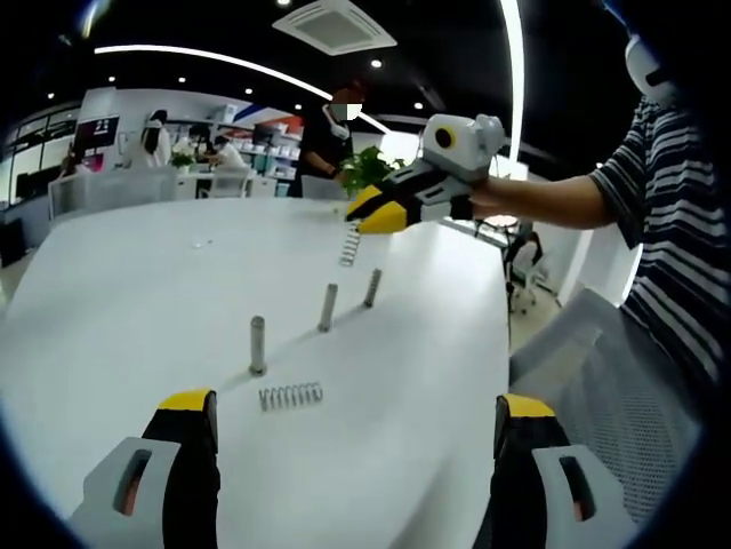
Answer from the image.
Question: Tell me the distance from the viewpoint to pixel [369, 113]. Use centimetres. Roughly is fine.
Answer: 438

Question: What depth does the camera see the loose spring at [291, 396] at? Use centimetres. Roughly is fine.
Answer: 18

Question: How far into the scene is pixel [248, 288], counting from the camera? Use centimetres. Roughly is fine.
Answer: 32

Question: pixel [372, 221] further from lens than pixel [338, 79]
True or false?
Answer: false

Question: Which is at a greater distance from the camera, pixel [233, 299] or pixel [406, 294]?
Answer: pixel [406, 294]

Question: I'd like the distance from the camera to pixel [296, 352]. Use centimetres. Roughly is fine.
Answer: 24

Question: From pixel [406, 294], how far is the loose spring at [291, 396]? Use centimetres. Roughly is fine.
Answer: 30

